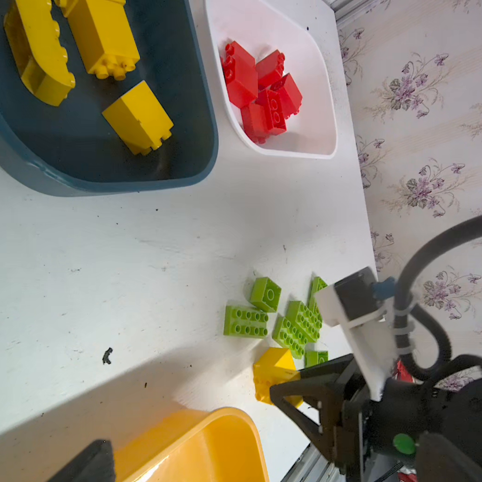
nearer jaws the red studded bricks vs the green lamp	The green lamp.
